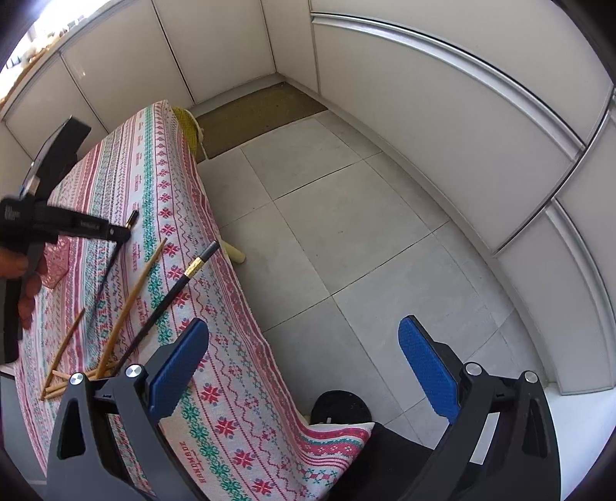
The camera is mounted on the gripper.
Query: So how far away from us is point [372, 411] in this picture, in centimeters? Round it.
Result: 38 centimeters
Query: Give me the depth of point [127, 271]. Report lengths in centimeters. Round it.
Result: 20 centimeters
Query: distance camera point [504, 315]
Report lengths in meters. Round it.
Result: 0.41 meters
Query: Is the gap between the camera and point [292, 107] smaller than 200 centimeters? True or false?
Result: True
